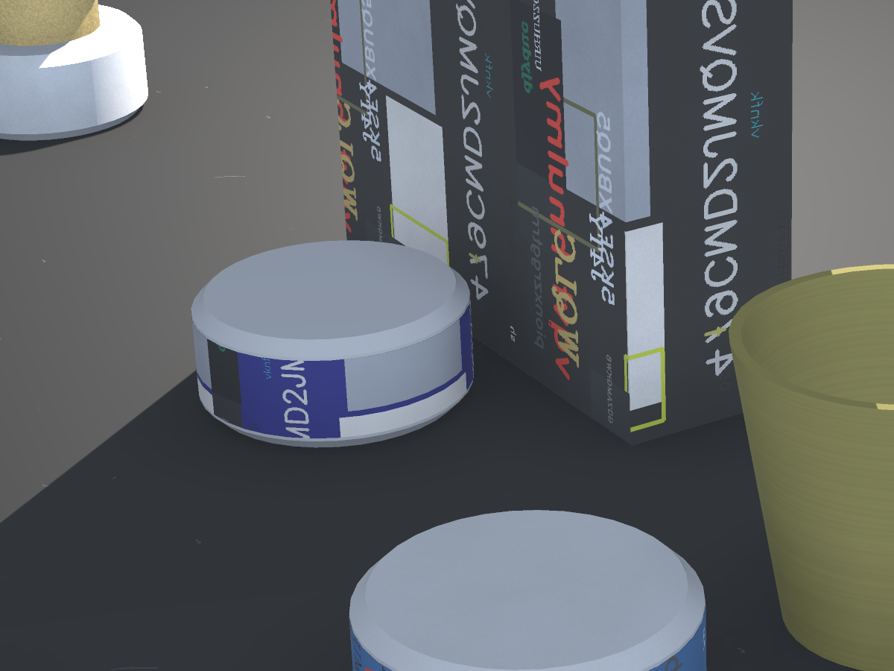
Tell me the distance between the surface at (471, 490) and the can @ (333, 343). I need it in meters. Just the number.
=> 0.060
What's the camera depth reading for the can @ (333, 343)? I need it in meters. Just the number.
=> 0.769
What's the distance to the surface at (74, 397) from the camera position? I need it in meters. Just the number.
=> 0.825
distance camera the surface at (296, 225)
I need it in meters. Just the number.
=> 0.950
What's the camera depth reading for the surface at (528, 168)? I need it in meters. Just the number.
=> 0.790
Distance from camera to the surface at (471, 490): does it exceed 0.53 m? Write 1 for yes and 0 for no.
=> 1
